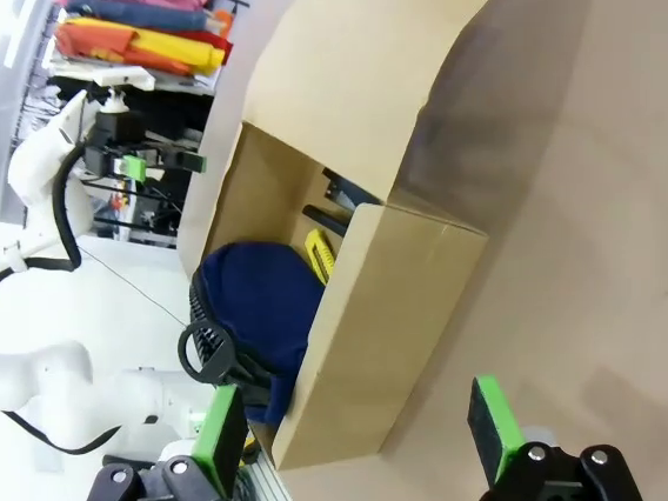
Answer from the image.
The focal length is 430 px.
- line length the utility knife at (x=320, y=255) to point (x=328, y=222): 4.6 cm
- estimated 3D distance, point (x=65, y=300) to point (x=474, y=269): 174.5 cm
- camera-nearest of point (x=421, y=120) and the utility knife at (x=320, y=255): Point (x=421, y=120)
- point (x=491, y=24) distance to camera: 25.6 cm
